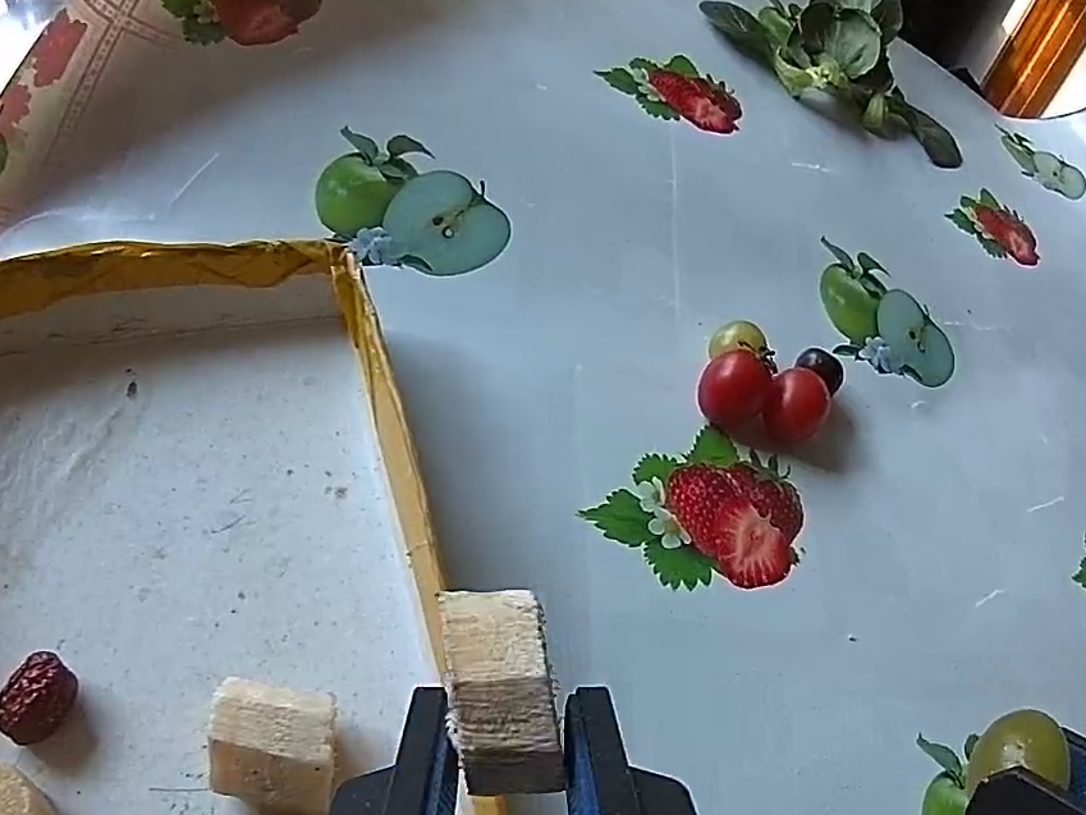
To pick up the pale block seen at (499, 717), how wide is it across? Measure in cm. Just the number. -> 1.5
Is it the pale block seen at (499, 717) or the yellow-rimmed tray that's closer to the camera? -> pale block
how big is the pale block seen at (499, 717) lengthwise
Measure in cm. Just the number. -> 3.1
